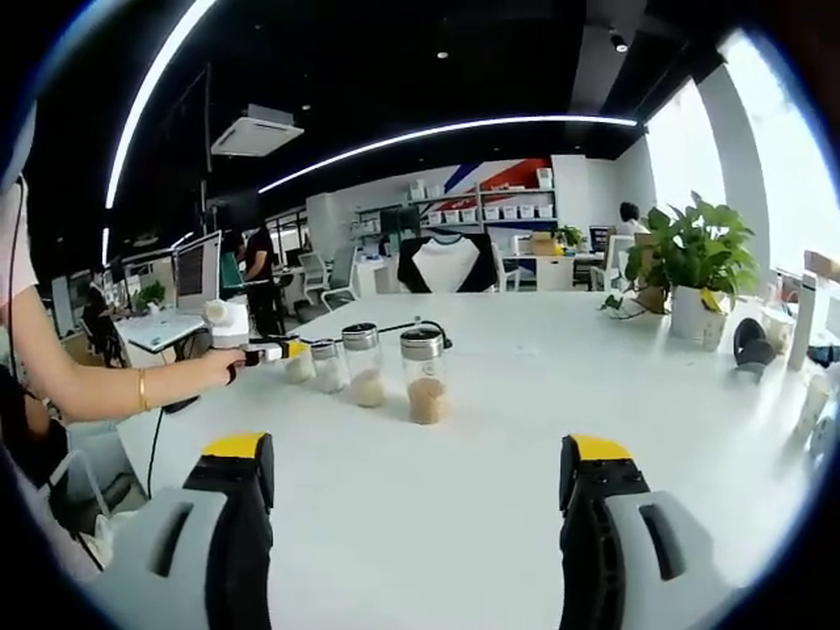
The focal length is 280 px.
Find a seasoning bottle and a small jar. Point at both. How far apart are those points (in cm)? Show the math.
Seasoning bottle: at (324, 351), depth ≈ 43.4 cm
Small jar: at (362, 351), depth ≈ 38.3 cm
Offset across the image ≈ 7.5 cm
Depth offset = 43.4 − 38.3 = 5.1 cm
Total distance = √(offset across the image² + depth offset²) = √(7.5² + 5.1²) = 9.1 cm
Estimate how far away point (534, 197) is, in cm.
421.5
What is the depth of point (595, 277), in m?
2.097
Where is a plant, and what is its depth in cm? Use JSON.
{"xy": [570, 235], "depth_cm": 265.3}
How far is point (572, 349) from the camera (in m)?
0.509
